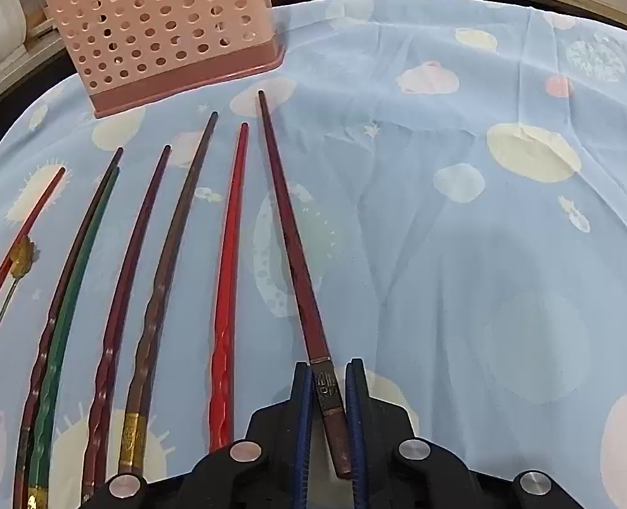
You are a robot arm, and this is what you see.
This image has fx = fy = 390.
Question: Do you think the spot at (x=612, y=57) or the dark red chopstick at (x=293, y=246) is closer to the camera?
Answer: dark red chopstick at (x=293, y=246)

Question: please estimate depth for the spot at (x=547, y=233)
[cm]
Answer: 14

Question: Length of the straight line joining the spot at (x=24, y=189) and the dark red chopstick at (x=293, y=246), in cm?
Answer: 26

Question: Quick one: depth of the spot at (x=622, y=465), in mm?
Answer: 82

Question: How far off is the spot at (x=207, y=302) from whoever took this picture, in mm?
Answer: 156

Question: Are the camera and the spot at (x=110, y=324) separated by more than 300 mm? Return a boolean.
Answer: false

